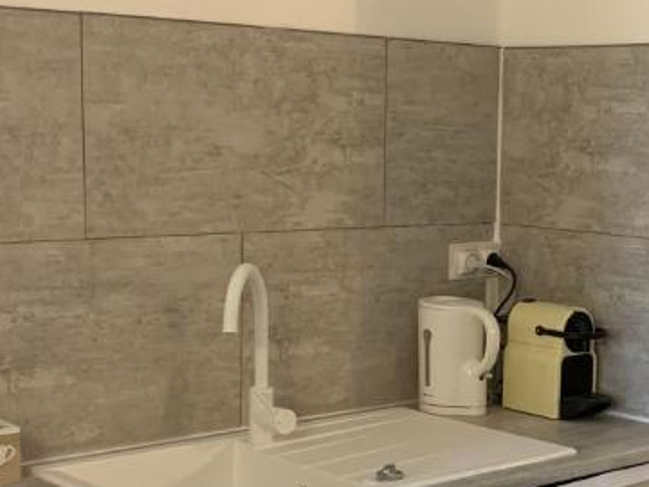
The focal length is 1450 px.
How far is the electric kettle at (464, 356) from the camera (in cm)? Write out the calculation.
Edge pixels: (458, 296), (458, 416)
True size ≈ 24.8 cm
Size in pixels = 416 - 296 = 120 px
Distance from the camera = focal length · true size / size in pixels = 1450 · 24.8 / 120 = 299.7 cm
